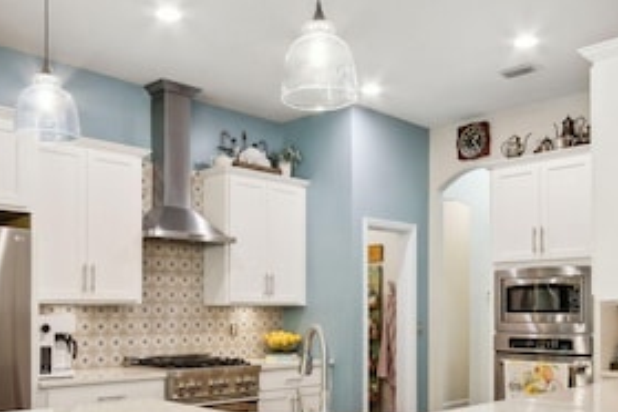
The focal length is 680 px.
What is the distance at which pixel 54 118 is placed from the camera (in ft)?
8.40

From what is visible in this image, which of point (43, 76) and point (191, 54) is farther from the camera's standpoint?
point (191, 54)

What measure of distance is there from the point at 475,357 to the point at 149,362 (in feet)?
12.3

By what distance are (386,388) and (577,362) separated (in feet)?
6.00

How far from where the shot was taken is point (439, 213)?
6172 mm

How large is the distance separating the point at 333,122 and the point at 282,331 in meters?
1.83

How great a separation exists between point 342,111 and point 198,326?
6.84 ft

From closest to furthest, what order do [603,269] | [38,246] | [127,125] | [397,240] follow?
[603,269] → [38,246] → [127,125] → [397,240]

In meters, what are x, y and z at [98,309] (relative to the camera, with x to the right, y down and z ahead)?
(-1.49, 0.75, 4.75)

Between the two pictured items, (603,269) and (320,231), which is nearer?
(603,269)

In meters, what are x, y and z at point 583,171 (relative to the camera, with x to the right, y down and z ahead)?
(1.92, -0.22, 4.78)

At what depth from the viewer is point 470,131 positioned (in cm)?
605

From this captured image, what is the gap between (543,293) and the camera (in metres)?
4.80

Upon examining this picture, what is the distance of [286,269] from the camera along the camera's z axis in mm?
5603

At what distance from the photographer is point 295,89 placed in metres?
2.24

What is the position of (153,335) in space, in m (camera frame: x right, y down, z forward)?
(-1.18, 1.00, 5.06)

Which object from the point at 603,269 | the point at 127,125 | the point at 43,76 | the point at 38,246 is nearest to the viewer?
the point at 43,76

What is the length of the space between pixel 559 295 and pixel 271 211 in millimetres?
2307

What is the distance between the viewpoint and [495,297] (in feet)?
16.7

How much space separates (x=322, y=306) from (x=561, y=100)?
251 centimetres

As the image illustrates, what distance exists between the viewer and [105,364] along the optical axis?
4.75 m

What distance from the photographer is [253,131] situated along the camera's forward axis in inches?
236

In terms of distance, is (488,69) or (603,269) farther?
(488,69)
